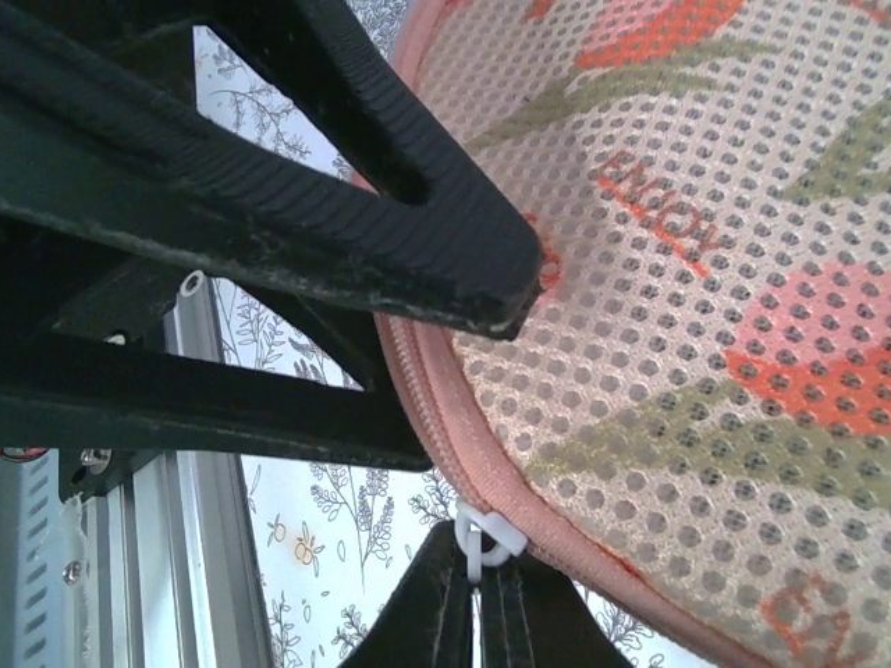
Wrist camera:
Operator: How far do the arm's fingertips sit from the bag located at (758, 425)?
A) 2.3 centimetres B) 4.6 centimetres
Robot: B) 4.6 centimetres
